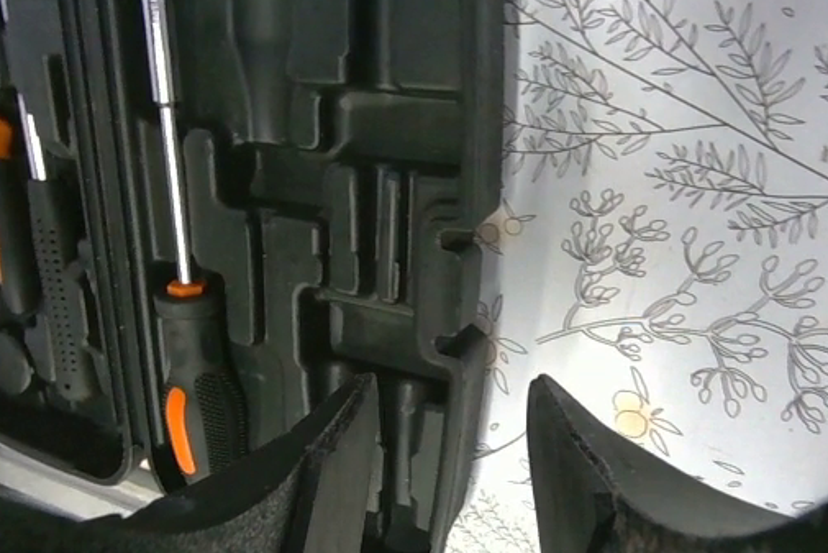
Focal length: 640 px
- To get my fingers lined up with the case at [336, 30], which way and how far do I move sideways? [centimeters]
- 3.6 cm to the left
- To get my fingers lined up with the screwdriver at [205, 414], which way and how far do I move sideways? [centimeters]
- 9.9 cm to the left
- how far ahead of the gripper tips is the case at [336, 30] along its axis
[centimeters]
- 11.0 cm
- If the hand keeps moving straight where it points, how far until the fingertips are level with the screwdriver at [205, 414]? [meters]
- 0.050 m
